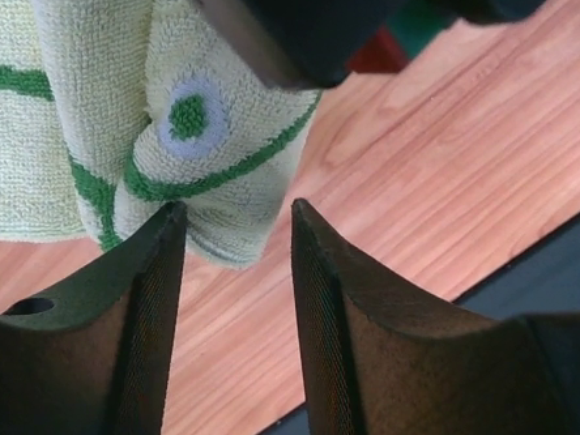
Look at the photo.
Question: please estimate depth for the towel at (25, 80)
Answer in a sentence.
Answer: The camera sees the towel at (25, 80) at a depth of 14.1 cm.

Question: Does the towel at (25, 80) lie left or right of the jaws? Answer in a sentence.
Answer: Relative to the gripper, the towel at (25, 80) is on the left.

